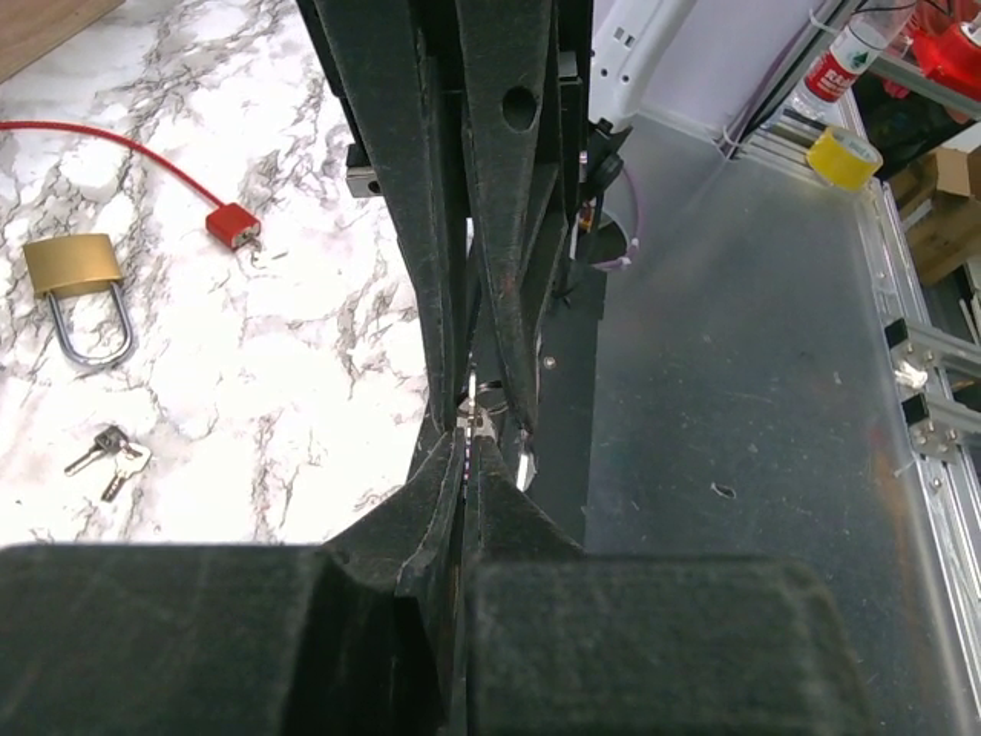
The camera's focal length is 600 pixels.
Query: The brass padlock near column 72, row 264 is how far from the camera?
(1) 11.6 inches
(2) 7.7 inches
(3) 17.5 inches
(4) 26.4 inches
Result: (3)
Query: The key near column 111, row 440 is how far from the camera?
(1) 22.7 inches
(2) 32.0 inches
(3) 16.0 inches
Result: (3)
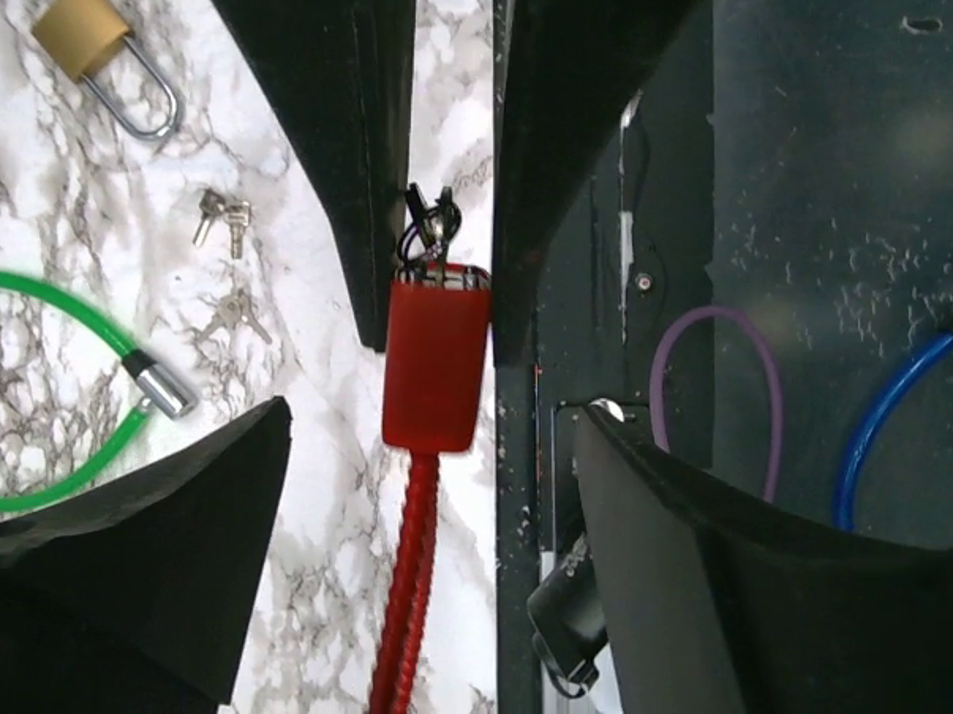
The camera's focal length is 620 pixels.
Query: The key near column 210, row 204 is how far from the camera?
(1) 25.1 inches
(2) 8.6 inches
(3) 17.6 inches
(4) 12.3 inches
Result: (3)
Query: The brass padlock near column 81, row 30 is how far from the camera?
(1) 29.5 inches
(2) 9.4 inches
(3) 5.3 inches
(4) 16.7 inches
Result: (4)
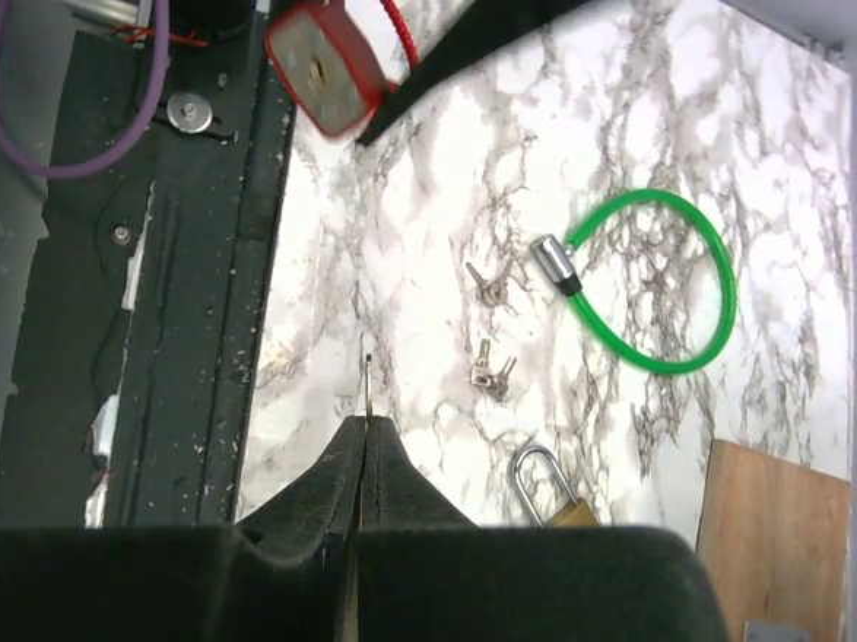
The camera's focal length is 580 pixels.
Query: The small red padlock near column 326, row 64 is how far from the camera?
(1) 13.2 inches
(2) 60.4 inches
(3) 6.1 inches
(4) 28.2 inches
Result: (3)
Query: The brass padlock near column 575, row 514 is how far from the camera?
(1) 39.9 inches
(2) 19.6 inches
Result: (2)
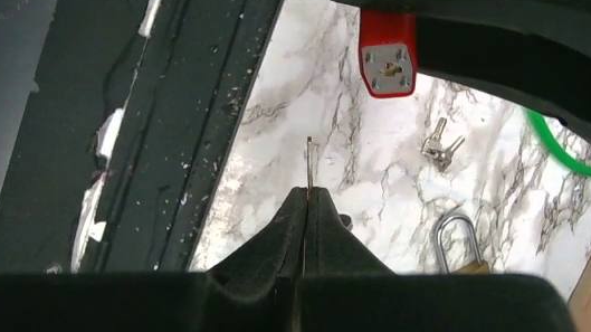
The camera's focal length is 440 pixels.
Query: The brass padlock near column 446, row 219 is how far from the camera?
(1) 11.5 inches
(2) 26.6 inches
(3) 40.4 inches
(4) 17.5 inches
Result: (4)
